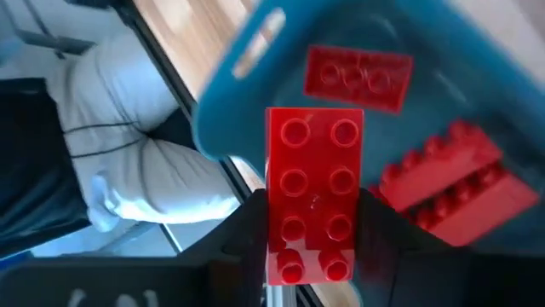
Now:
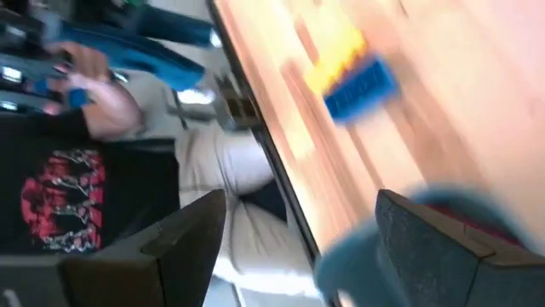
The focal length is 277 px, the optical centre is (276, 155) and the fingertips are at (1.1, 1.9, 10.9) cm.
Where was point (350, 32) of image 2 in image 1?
out of view
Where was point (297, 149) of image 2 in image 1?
[173, 21]
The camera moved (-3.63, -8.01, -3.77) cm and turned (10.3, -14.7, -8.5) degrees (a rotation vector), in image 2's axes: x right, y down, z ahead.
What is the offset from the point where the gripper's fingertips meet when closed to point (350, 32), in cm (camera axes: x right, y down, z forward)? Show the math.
Same point in image 1: out of view, so can't triangulate
Depth by eye: about 27.1 cm
Right of the camera = (x - centre x) * depth / focal length = (350 - 276) * 27.1 / 277 = 7.2 cm
Down from the camera = (y - centre y) * depth / focal length = (32 - 155) * 27.1 / 277 = -12.0 cm
From the fingertips = (right, down, depth) - fingertips = (7.2, -12.0, 27.1) - (1.1, 1.9, 10.9) = (6.1, -13.9, 16.2) cm
If I closed now, would that point be between the fingertips? no
